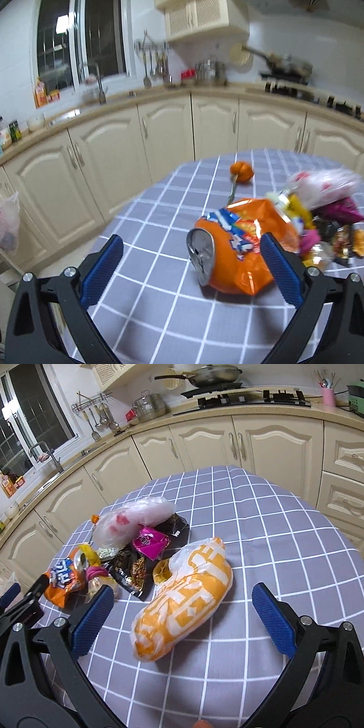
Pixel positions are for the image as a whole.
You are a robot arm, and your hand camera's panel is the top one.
- Checking: how far is the orange snack bag at (247, 246) from my camera right now?
Options: 14.0 centimetres | 29.3 centimetres
- 14.0 centimetres
- Checking: how far is the point at (155, 237) from my camera right now?
Options: 10.7 centimetres | 19.4 centimetres
- 19.4 centimetres
- Checking: how far is the point at (189, 101) from my camera right now?
Options: 116.8 centimetres | 73.1 centimetres
- 116.8 centimetres
- Checking: how far is the point at (116, 312) from my camera right now?
Options: 11.7 centimetres | 7.2 centimetres | 19.1 centimetres
- 11.7 centimetres
- Checking: how far is the point at (170, 49) from my camera right now?
Options: 281.3 centimetres | 140.9 centimetres | 35.3 centimetres | 70.5 centimetres
- 140.9 centimetres
- Checking: how far is the point at (247, 221) from my camera right now?
Options: 16.5 centimetres | 8.5 centimetres
- 16.5 centimetres
- Compared with the point at (259, 208), is the point at (220, 122) farther from the camera?
Options: No | Yes
- Yes
- Give an estimate of the distance between the point at (189, 101) and the orange snack bag at (247, 246).
Options: 26.2 centimetres | 121.6 centimetres | 56.4 centimetres | 262.1 centimetres
- 121.6 centimetres
